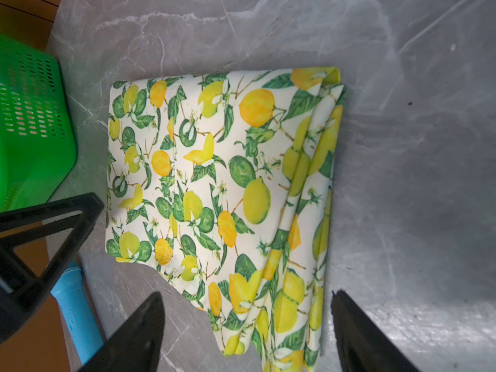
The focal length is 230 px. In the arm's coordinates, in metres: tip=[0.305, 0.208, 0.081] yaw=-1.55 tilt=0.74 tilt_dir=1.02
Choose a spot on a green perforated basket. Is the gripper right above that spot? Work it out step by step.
Green perforated basket: pixel (15, 109)
Going straight down, the gripper lands at: (301, 261)
Gap right in the picture ≈ -0.406 m
Gap up in the picture ≈ 0.109 m
Picture right, in the arm's axes = (cos(yaw), sin(yaw)) = (cos(-1.55), sin(-1.55)) = (0.021, -1.000)
Picture up, in the arm's axes = (-sin(yaw), cos(yaw)) = (1.000, 0.021)
Move = gap right · picture right + gap up · picture up = -0.406 · (0.021, -1.000) + 0.109 · (1.000, 0.021) = (0.100, 0.408) m
New position = tip + move = (0.305, 0.208) + (0.100, 0.408) = (0.405, 0.616) m
Distance to move = √(0.100² + 0.408²) = 0.420 m
Lined up (within 0.02 m)? 0.420 ≥ 0.02, so no
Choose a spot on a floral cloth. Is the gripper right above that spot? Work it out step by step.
Floral cloth: pixel (222, 145)
Going straight down, the gripper lands at: (301, 261)
Gap right in the picture ≈ -0.055 m
Gap up in the picture ≈ 0.062 m
Picture right, in the arm's axes = (cos(yaw), sin(yaw)) = (cos(-1.55), sin(-1.55)) = (0.021, -1.000)
Picture up, in the arm's axes = (-sin(yaw), cos(yaw)) = (1.000, 0.021)
Move = gap right · picture right + gap up · picture up = -0.055 · (0.021, -1.000) + 0.062 · (1.000, 0.021) = (0.061, 0.056) m
New position = tip + move = (0.305, 0.208) + (0.061, 0.056) = (0.366, 0.264) m
Distance to move = √(0.061² + 0.056²) = 0.083 m
Lined up (within 0.02 m)? 0.083 ≥ 0.02, so no
